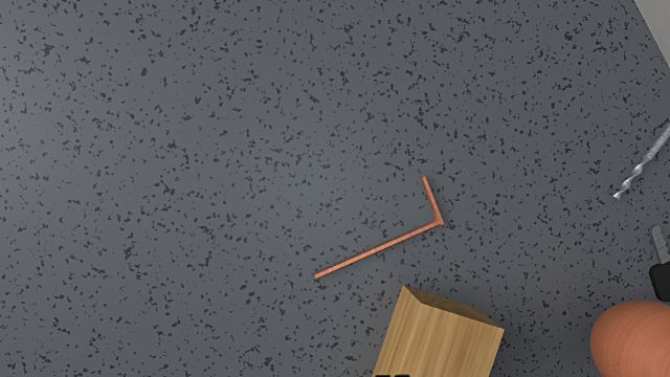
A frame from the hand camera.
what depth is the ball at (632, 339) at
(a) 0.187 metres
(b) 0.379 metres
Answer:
(a)
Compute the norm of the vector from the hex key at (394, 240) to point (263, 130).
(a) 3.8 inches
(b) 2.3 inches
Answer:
(a)
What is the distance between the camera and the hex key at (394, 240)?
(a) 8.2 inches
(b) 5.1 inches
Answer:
(a)
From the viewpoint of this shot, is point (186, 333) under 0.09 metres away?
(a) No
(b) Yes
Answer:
(a)
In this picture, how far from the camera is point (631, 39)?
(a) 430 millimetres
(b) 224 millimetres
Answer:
(b)
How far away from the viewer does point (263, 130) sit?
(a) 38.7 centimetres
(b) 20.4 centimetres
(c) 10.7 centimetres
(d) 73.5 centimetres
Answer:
(b)
